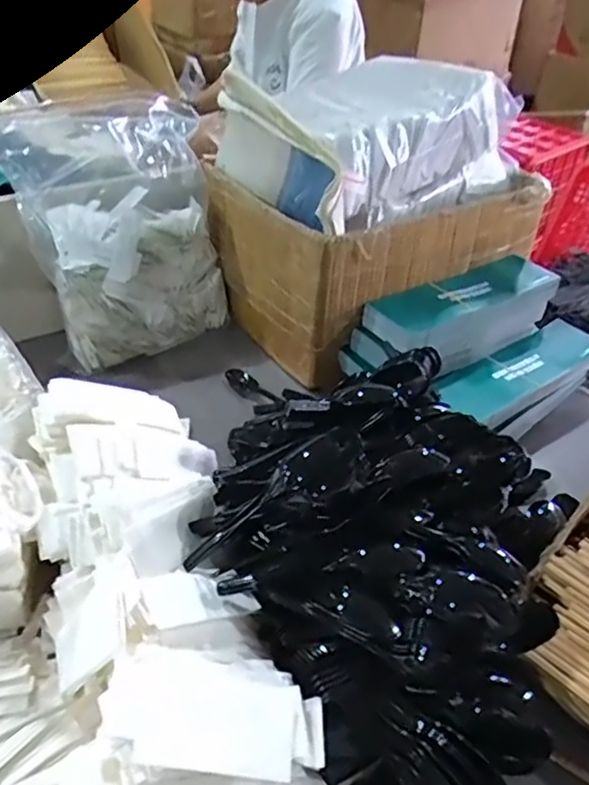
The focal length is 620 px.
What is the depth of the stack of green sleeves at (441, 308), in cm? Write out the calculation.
Endpoints: (349, 347), (559, 279)
Real size ≈ 29.4 cm
Size in the image = √((559 − 349)² + (347 − 279)²) = 221 px
Distance from the camera = focal length × real size ÷ size in the image = 620 × 29.4 ÷ 221 = 82.5 cm
